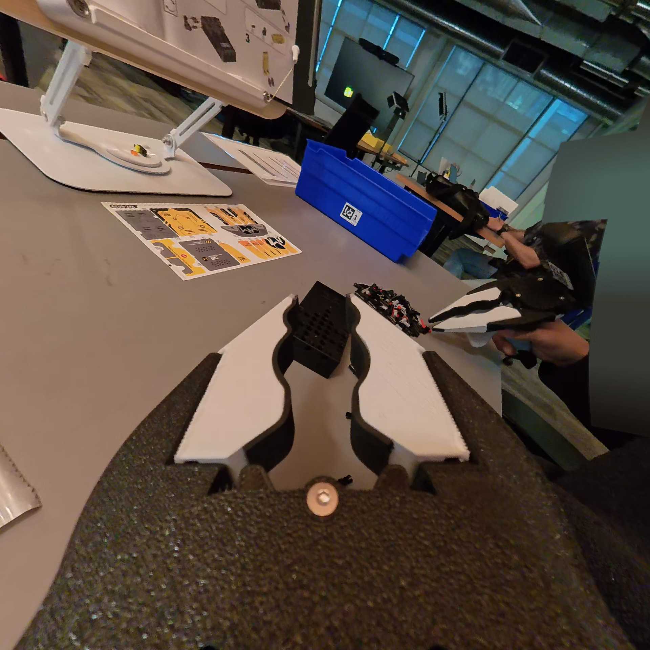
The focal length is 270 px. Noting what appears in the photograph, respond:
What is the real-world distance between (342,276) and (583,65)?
20.102 feet

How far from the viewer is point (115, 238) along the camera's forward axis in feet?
0.81

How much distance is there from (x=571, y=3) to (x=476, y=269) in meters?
3.74

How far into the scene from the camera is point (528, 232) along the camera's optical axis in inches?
69.88

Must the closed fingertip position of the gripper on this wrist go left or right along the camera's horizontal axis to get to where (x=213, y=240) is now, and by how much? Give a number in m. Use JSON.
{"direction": "left", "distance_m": 0.130}

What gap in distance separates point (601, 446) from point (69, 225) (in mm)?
2586

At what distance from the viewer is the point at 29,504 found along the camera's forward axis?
0.11 meters

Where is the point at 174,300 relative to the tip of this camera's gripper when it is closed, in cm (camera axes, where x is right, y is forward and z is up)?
(-12.5, 7.5, 0.6)

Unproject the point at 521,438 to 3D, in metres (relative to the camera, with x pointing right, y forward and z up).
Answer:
(0.291, 0.404, -0.168)

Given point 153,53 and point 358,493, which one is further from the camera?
point 153,53

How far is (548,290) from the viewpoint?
344mm

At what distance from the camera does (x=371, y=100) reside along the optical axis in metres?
5.00

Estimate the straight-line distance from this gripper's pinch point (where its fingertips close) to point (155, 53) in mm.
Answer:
276

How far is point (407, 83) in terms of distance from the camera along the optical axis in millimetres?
4769

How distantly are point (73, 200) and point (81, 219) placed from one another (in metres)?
0.03

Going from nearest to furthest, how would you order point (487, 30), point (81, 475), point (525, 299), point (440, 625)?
1. point (440, 625)
2. point (81, 475)
3. point (525, 299)
4. point (487, 30)

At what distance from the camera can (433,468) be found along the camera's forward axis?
0.06 metres

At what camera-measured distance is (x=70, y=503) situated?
0.12 m

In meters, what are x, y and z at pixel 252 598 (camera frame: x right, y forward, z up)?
(-0.011, 0.040, -0.040)

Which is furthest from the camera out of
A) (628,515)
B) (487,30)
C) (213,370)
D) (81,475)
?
(487,30)

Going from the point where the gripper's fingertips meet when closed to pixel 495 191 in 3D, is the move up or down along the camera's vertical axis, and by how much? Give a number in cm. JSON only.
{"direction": "up", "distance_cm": 113.2}

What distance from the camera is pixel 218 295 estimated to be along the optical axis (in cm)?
25.6

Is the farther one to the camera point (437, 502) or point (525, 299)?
point (525, 299)

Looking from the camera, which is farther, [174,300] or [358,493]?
[174,300]

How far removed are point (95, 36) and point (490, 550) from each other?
36.5 cm

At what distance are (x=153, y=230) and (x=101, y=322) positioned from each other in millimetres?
138

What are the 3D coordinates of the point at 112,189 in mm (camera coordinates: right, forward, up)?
(-228, 293, 146)
